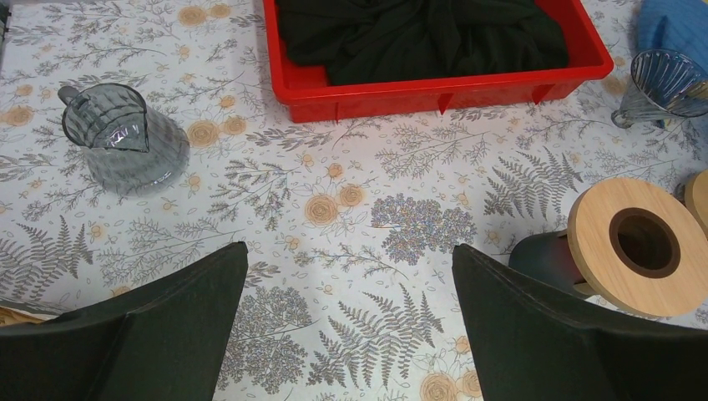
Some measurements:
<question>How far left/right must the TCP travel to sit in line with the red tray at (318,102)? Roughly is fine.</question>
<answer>Left: 4 centimetres.</answer>
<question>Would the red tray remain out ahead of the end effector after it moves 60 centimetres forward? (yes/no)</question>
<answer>No.</answer>
